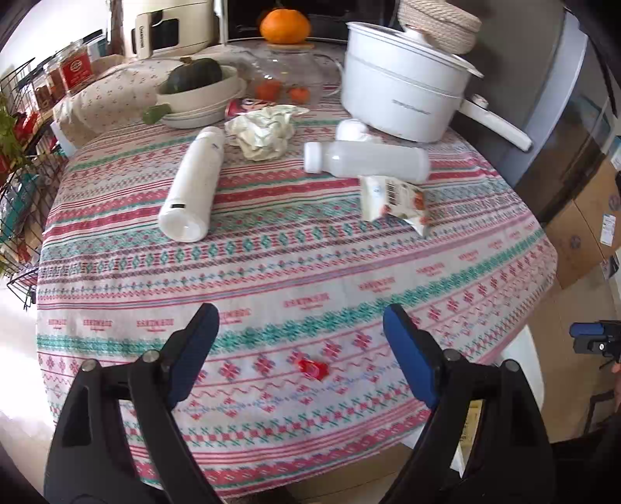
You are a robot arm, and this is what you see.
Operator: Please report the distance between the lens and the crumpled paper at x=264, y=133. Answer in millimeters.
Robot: 273 millimeters.
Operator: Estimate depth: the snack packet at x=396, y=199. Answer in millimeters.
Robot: It's about 246 millimeters away.
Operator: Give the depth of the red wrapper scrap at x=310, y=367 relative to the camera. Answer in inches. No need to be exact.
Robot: Roughly 7 inches.
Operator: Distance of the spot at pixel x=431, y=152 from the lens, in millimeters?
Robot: Somewhere near 355 millimeters.
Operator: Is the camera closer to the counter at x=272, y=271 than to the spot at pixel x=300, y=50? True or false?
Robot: True.
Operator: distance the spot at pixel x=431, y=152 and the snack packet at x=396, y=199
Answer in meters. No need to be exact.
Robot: About 0.20 meters, straight-line.
